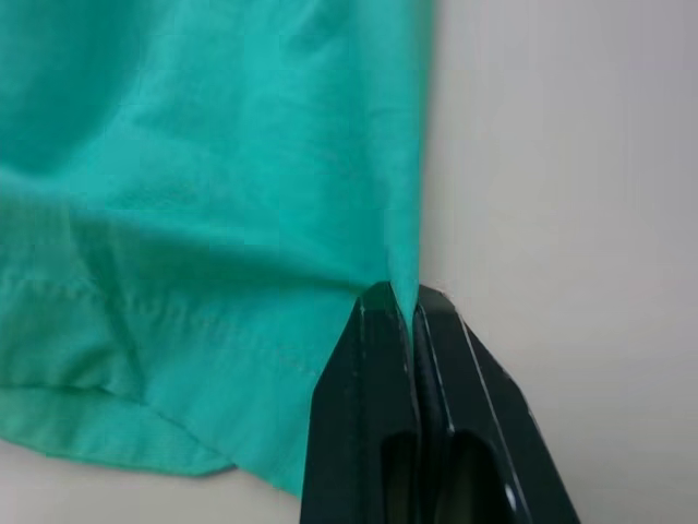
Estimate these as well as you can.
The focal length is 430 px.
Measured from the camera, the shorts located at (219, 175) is 0.108 m away.
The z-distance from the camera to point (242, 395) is 0.098 m.
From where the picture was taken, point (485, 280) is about 0.100 m away.
